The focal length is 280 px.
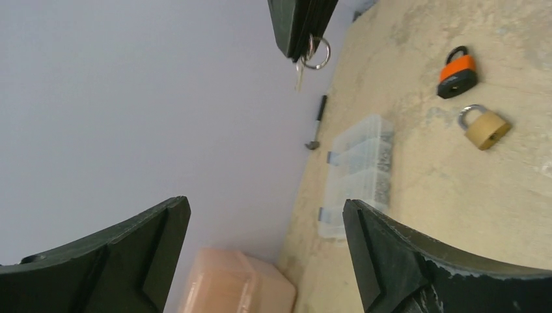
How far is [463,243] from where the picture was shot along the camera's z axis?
0.297m

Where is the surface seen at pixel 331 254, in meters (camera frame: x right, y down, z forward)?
(0.097, 0.180, 0.525)

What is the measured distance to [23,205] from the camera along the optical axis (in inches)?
23.45

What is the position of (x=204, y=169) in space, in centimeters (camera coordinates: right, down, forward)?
(-19.4, 2.6, 71.8)

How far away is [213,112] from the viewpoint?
72.3 cm

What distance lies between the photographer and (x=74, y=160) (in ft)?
2.051

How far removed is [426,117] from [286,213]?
0.475 m

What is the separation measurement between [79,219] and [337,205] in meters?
0.580

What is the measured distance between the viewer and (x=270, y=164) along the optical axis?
30.33 inches

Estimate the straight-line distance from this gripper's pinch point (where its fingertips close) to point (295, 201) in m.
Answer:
0.632

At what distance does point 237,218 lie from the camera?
0.745 meters

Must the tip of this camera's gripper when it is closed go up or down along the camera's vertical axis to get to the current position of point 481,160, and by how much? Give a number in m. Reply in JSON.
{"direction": "up", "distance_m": 0.023}

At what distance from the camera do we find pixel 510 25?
328mm

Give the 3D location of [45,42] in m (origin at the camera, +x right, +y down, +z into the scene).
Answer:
(-0.518, -0.258, 0.612)

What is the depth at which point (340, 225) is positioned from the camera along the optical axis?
453mm

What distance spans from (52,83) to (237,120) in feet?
1.375

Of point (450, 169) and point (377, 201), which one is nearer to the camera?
point (450, 169)

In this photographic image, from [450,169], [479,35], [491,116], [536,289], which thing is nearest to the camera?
[536,289]

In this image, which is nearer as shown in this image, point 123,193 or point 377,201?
point 377,201

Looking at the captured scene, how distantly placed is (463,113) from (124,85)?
68.8 centimetres

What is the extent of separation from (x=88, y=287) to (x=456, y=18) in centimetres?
52.6

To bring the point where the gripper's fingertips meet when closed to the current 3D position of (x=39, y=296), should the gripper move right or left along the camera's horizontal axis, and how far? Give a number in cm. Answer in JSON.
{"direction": "left", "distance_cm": 4.1}

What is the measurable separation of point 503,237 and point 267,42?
26.88 inches

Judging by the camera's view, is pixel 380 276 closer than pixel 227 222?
Yes

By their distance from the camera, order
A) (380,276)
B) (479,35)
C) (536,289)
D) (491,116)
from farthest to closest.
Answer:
(479,35)
(491,116)
(380,276)
(536,289)

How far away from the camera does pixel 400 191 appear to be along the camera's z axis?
0.410 meters

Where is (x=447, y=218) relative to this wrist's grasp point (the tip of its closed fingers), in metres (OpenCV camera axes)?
(0.204, 0.046, 0.177)
